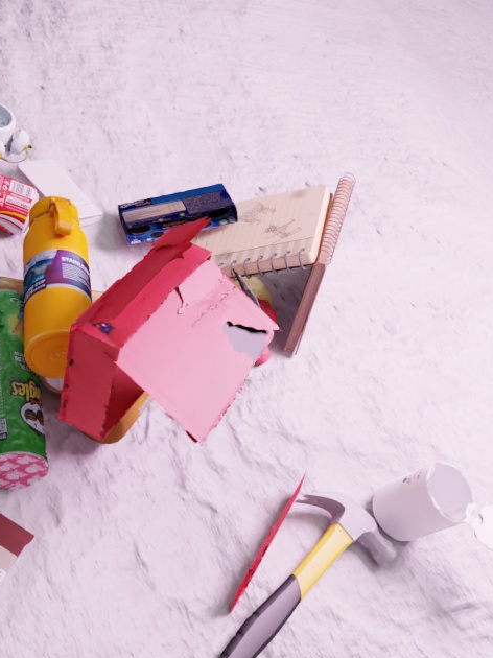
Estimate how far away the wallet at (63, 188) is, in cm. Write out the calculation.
Opposite edges: (29, 159), (94, 224)
True size across the line of sight: about 12.2 cm
Size in the image = sqrt((94 - 29)^2 + (224 - 159)^2) = 92 px
Focal length: about 960 px
Depth = focal length * true size / size in the image = 960 * 12.2 / 92 = 127.3 cm
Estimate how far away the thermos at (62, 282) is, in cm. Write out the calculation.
Opposite edges: (57, 196), (57, 392)
True size across the line of sight: about 21.9 cm
Size in the image = 392 - 196 = 196 px
Depth = focal length * true size / size in the image = 960 * 21.9 / 196 = 107.3 cm
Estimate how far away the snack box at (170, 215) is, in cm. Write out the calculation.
Opposite edges: (120, 226), (234, 202)
True size across the line of sight: about 15.6 cm
Size in the image = sqrt((234 - 120)^2 + (226 - 202)^2) = 116 px
Depth = focal length * true size / size in the image = 960 * 15.6 / 116 = 129.1 cm
